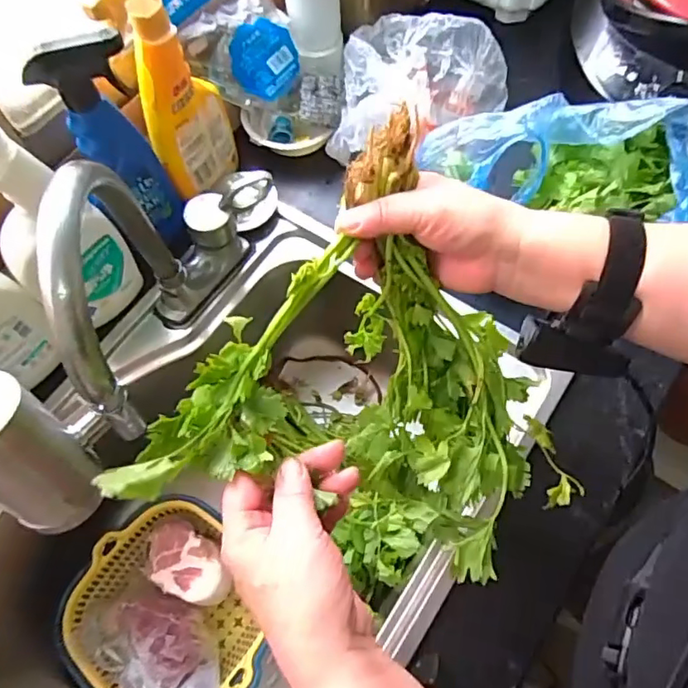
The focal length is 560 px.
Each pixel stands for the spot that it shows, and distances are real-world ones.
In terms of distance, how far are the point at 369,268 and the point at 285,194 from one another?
0.36 meters

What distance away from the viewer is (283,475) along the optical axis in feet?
1.09

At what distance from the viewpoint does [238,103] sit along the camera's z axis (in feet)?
2.12

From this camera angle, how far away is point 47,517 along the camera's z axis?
13.83 inches

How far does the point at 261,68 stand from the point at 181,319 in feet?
1.00

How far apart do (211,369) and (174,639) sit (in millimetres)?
411

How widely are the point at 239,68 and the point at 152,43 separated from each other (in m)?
0.15

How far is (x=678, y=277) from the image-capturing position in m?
0.33

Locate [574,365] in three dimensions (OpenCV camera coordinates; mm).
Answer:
(161, 15, 392)

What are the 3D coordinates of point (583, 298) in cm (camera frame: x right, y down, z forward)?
(14.8, -2.8, 34.8)

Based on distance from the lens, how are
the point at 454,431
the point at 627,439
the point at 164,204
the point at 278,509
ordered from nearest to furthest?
the point at 278,509
the point at 454,431
the point at 627,439
the point at 164,204

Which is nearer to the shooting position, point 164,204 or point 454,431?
point 454,431

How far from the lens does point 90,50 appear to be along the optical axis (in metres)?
0.45

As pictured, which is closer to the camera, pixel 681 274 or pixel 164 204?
pixel 681 274

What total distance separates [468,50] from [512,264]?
1.387 feet

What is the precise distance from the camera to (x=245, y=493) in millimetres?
321

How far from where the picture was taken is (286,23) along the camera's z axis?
66.5cm

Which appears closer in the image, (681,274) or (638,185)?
(681,274)

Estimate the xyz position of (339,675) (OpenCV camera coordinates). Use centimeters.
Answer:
(-0.2, 15.5, 26.4)

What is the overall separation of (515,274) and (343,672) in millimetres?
245

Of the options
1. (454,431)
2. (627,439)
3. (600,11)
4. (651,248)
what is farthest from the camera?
(600,11)

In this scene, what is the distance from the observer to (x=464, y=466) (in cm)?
38.4

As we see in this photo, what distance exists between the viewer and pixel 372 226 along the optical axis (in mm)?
361
